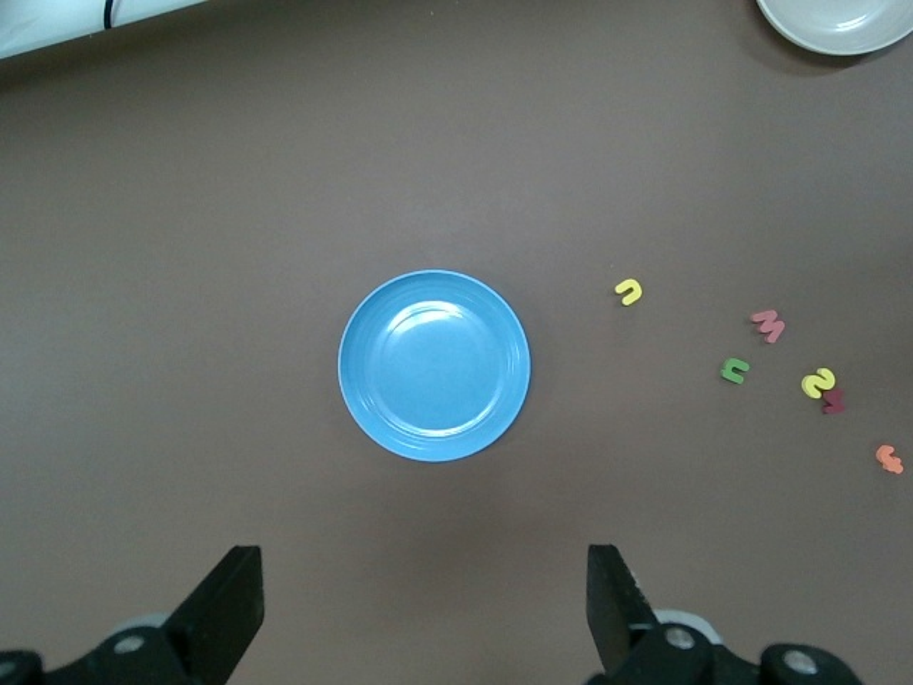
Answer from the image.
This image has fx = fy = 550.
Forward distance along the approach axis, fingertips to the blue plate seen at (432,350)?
Around 0.425 m
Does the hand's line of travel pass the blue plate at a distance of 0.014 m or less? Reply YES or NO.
NO
